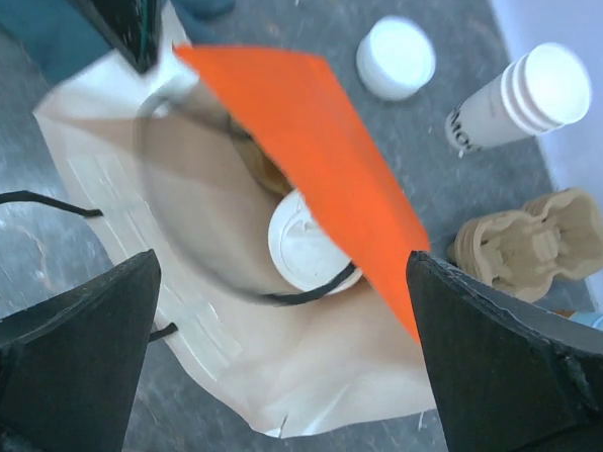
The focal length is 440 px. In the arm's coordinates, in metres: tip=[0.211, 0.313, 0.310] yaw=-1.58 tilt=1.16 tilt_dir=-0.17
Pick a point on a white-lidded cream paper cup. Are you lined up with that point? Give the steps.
White-lidded cream paper cup: at (534, 100)
Spot straight below the gripper: (176, 297)
Offset right in the image ≈ 0.330 m
Offset up in the image ≈ 0.197 m
Image right, in the arm's axes = (cos(yaw), sin(yaw)) = (cos(-1.58), sin(-1.58)) = (-0.009, -1.000)
Image up, in the arm's axes = (-sin(yaw), cos(yaw)) = (1.000, -0.009)
Move = offset right · image right + offset up · image up = 0.330 · (-0.009, -1.000) + 0.197 · (1.000, -0.009) = (0.194, -0.332) m
New position = tip + move = (0.211, 0.313) + (0.194, -0.332) = (0.405, -0.019) m
Length of the move = √(0.194² + (-0.332)²) = 0.385 m
Lined up (within 0.02 m)? 0.385 ≥ 0.02, so no
